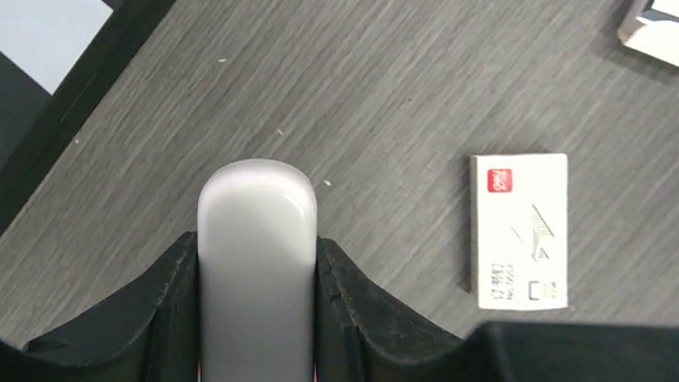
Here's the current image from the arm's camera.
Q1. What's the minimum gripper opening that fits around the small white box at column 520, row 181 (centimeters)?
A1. 3.1 centimeters.

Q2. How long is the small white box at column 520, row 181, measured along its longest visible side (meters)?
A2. 0.054 meters.

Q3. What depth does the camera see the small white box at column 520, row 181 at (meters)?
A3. 0.179 meters.

